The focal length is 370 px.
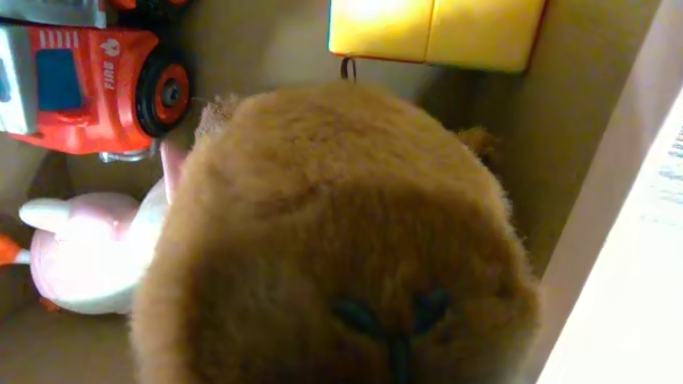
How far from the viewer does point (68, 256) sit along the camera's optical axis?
136mm

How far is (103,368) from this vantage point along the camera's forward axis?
0.145 m

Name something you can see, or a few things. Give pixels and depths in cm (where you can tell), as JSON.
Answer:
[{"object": "red truck", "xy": [77, 71], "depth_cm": 10.3}, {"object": "brown plush toy", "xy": [326, 237]}]

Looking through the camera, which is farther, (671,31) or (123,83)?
(123,83)

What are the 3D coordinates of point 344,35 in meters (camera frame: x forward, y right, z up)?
(0.091, 0.001, 0.039)

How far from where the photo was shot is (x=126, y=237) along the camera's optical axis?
0.138 metres

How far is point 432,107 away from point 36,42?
0.393ft

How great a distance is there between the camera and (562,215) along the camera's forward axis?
60 millimetres

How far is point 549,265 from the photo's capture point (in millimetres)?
61

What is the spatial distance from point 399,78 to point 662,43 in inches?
3.86

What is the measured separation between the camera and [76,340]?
150 millimetres

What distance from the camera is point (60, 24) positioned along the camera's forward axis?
0.093 m

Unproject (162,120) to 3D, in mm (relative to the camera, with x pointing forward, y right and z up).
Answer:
(133, -64, 26)

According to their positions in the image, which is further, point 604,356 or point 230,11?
point 604,356

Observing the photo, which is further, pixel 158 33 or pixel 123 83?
pixel 158 33

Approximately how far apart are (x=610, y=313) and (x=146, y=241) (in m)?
0.206

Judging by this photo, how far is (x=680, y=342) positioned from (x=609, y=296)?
0.044 metres

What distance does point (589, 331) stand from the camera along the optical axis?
0.178 meters
